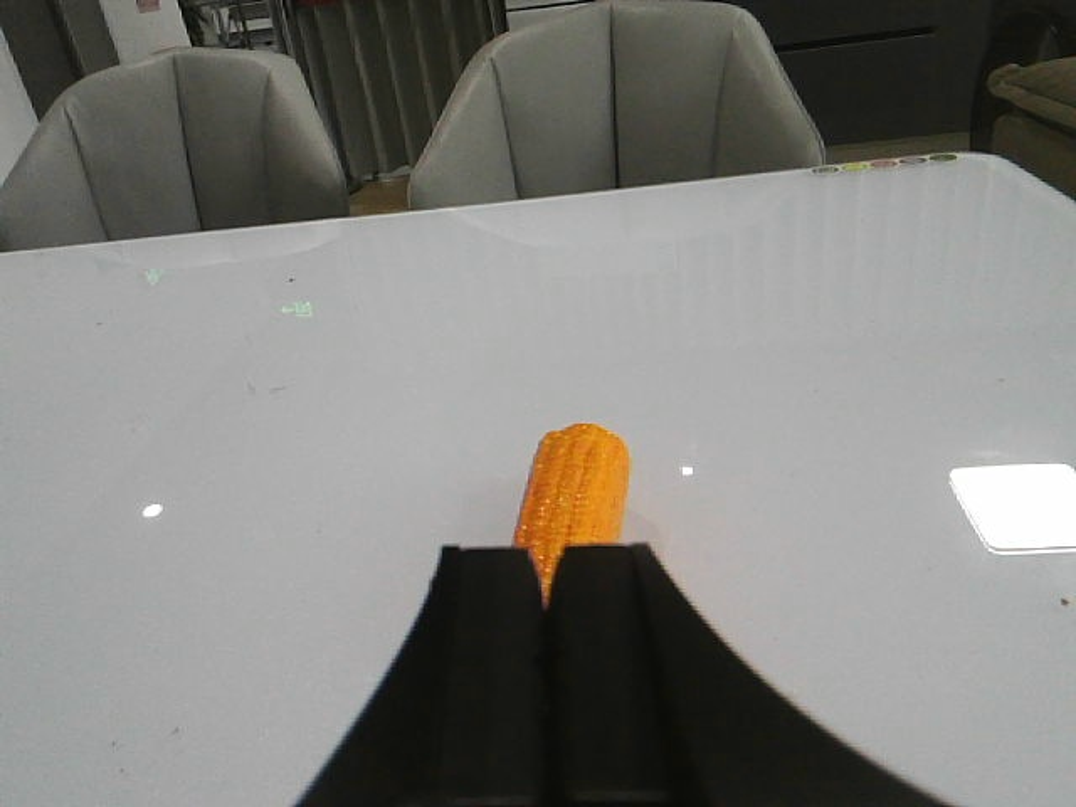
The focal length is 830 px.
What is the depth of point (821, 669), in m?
0.307
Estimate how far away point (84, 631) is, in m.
0.377
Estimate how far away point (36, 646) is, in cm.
37.2
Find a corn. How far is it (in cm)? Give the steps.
Position in the image: (575, 485)
Edges: (523, 502), (623, 525)
Apparent span = sqrt((623 - 523)^2 + (525 - 502)^2) = 103 px
Actual span ≈ 4.5 cm
Depth = focal length * actual span / apparent span = 830 * 4.5 / 103 = 36.3 cm
